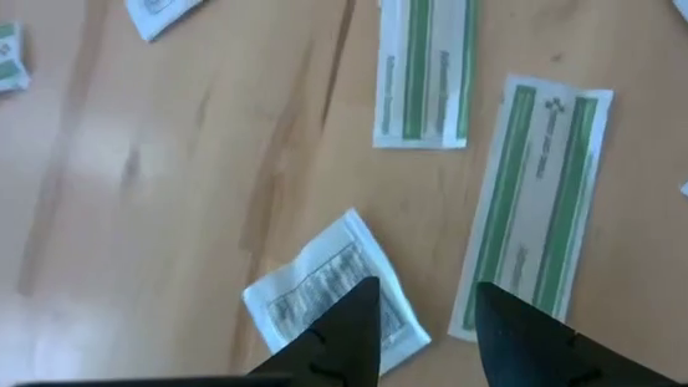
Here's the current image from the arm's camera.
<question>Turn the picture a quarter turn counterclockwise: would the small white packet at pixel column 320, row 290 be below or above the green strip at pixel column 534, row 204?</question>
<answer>Below</answer>
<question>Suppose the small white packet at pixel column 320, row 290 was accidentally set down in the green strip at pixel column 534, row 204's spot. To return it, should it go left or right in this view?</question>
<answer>Left</answer>
